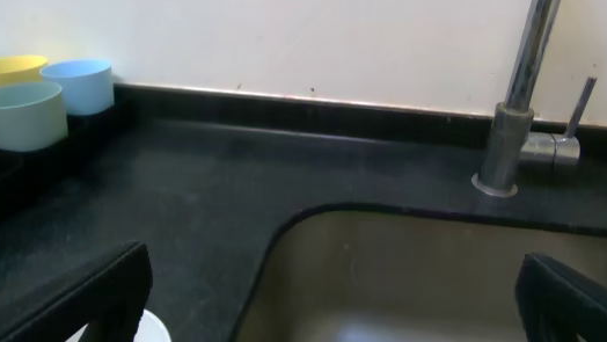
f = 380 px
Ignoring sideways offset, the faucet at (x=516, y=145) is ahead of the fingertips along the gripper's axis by 25.2 cm.
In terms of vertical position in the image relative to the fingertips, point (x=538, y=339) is further down.
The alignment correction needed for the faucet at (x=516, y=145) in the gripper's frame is 17.0 cm right and 10.9 cm down.
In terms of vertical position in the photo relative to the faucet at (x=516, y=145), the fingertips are further down.
